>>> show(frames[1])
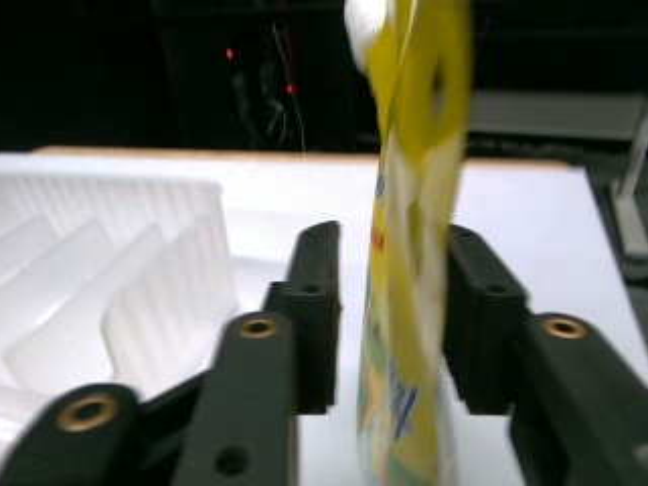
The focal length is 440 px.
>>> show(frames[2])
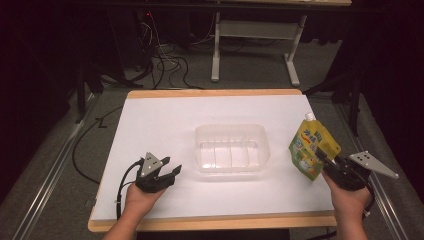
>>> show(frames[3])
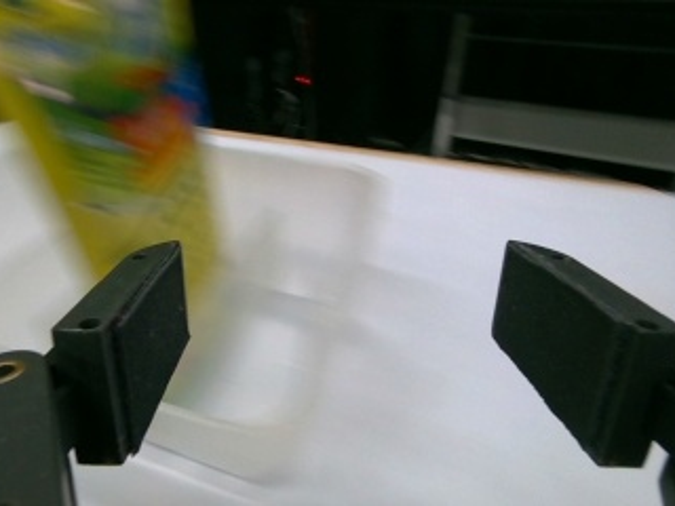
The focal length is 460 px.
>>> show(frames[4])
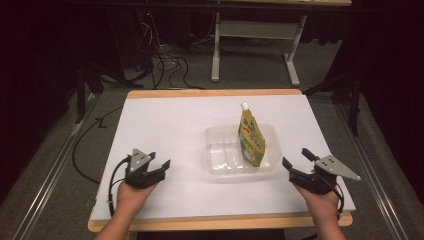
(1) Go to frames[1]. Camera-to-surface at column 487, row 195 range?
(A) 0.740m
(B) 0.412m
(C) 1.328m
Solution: B
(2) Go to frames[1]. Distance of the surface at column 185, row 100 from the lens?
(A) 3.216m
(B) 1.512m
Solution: B
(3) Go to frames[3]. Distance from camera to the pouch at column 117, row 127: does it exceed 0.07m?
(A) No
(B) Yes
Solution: B
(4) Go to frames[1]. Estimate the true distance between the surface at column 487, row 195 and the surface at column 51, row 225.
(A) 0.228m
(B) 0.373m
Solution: B
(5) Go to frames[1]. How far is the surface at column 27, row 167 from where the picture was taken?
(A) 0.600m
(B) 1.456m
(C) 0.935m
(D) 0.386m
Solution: A
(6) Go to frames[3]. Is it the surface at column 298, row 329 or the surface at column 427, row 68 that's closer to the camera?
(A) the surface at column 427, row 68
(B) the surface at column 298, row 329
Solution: B
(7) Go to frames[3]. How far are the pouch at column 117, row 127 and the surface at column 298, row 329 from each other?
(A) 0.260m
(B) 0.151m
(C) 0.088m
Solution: B
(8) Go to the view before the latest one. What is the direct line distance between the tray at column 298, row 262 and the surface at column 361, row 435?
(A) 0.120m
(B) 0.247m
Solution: A
